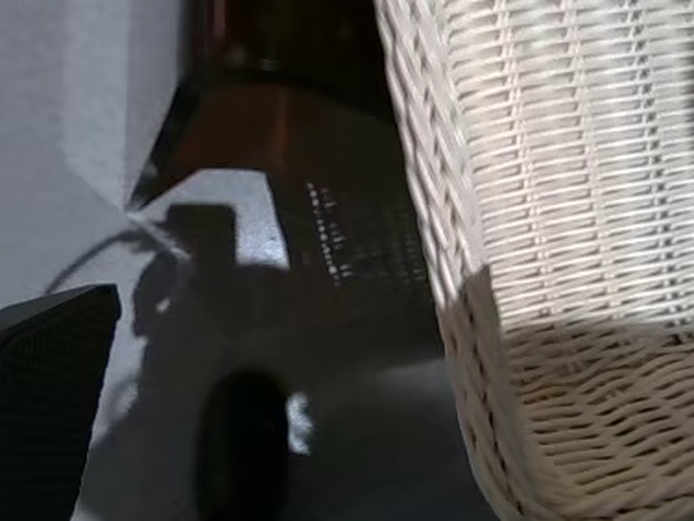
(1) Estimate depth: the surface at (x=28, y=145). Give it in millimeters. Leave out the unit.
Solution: 511
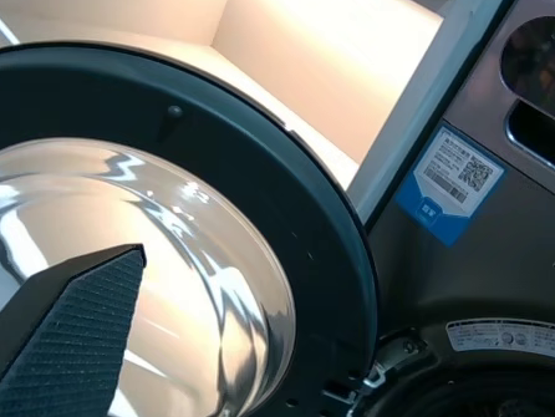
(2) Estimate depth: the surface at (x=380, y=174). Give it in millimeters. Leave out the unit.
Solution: 384
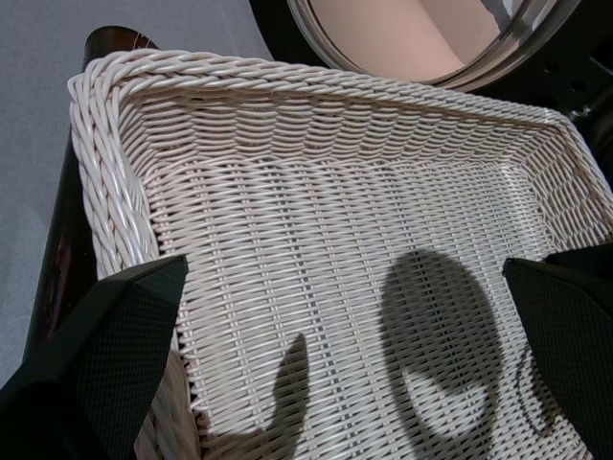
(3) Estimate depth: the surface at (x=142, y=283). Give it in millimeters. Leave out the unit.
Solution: 85
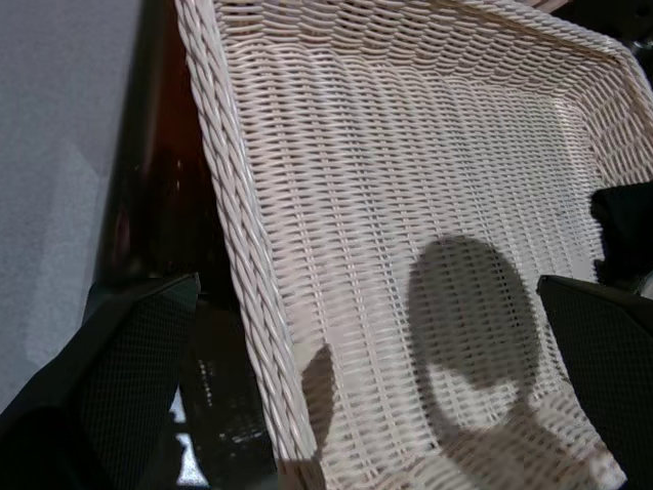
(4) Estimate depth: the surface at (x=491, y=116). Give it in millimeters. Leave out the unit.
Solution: 377
